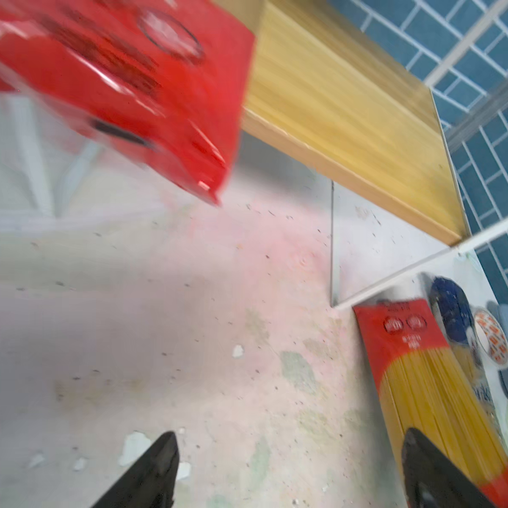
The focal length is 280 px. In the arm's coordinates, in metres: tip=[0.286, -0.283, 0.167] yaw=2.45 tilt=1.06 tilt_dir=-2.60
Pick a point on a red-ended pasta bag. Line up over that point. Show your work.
Red-ended pasta bag: at (136, 67)
Spot straight below the gripper: (183, 436)
Gap right in the image: about -0.071 m
Gap up in the image: about 0.092 m
Image right, in the arm's axes = (cos(yaw), sin(yaw)) = (cos(2.45), sin(2.45)) = (-0.770, 0.638)
Image up, in the arm's axes = (-sin(yaw), cos(yaw)) = (-0.638, -0.770)
Move = gap right * image right + gap up * image up = -0.071 * (-0.770, 0.638) + 0.092 * (-0.638, -0.770) = (-0.004, -0.116) m
Goal = tip + move = (0.286, -0.283) + (-0.004, -0.116) = (0.282, -0.399) m
Length of the move = sqrt((-0.004)^2 + (-0.116)^2) = 0.116 m
Already lined up (within 0.02 m)? 0.116 >= 0.02, so no
